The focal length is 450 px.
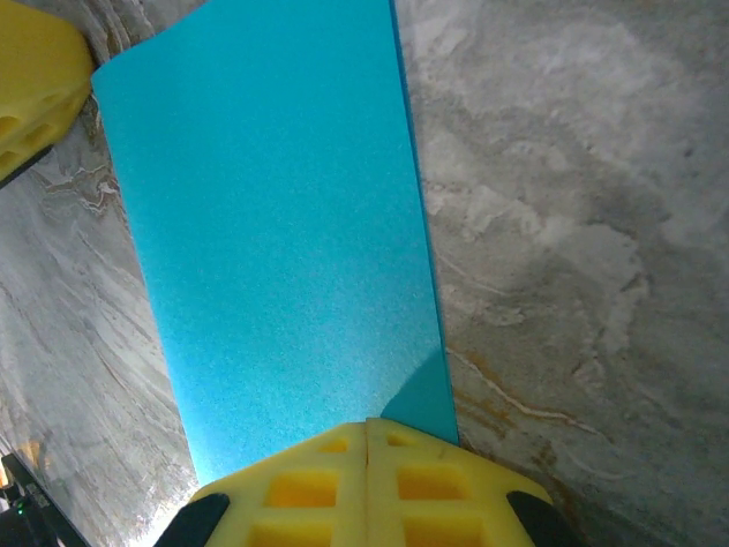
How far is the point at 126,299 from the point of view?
0.159m

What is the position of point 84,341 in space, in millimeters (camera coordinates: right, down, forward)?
(-127, 31, 202)

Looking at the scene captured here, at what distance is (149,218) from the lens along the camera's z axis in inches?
5.09

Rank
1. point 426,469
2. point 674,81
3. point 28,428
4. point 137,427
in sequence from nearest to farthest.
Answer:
point 674,81 < point 426,469 < point 137,427 < point 28,428

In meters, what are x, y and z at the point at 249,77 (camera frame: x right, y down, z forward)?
(-0.023, -0.038, 0.088)

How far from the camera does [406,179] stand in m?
0.072

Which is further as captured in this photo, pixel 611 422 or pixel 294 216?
pixel 294 216

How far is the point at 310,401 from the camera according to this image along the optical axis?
0.104 m

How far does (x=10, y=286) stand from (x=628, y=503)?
1.046 feet

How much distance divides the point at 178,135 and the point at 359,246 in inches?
2.33

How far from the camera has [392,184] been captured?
7.4 cm

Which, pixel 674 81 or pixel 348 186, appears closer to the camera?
pixel 674 81

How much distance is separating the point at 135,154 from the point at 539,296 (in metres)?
0.113

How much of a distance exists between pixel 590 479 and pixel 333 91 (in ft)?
0.240

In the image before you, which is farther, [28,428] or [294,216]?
[28,428]

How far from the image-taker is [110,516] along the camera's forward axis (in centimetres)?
26.2

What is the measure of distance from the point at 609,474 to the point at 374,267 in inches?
1.89

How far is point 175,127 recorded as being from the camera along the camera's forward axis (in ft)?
0.356

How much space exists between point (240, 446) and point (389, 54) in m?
0.113

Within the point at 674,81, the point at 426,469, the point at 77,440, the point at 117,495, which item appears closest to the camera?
the point at 674,81

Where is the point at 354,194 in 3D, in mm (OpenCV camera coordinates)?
(-2, -14, 79)

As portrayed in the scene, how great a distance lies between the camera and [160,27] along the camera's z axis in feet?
0.338

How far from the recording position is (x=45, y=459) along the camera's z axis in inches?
13.62
